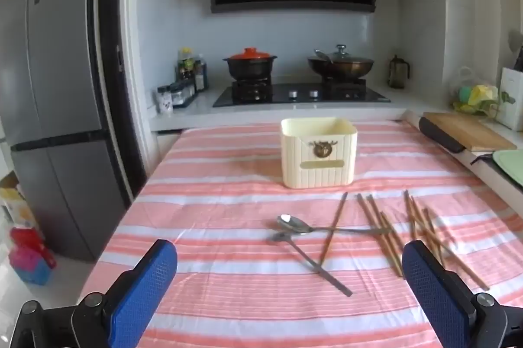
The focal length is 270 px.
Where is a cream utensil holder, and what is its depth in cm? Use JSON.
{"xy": [318, 148], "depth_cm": 55.2}
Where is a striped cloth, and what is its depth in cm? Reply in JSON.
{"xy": [248, 337], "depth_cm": 28.0}
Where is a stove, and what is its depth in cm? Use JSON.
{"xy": [243, 91], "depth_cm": 116.0}
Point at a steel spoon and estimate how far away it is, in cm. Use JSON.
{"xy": [280, 237], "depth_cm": 45.3}
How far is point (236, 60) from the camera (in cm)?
110.1
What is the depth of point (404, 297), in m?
0.322
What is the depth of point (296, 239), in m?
0.451
